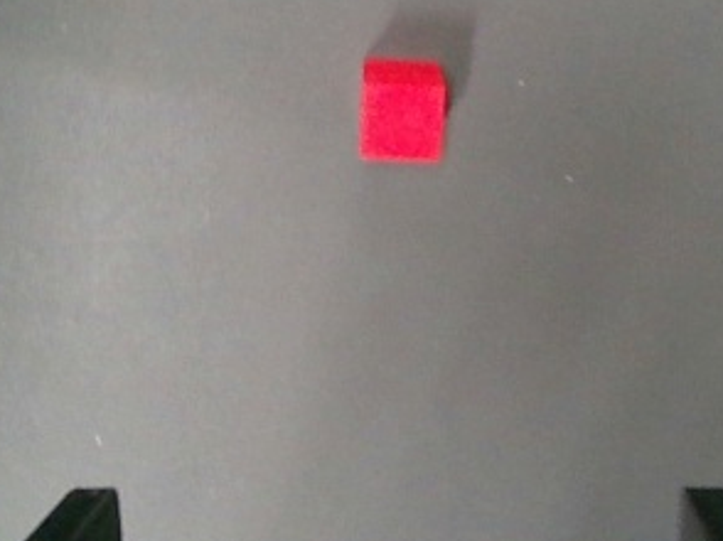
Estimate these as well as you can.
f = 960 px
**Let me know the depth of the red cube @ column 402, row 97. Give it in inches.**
16.3

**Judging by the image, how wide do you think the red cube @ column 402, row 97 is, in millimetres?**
36

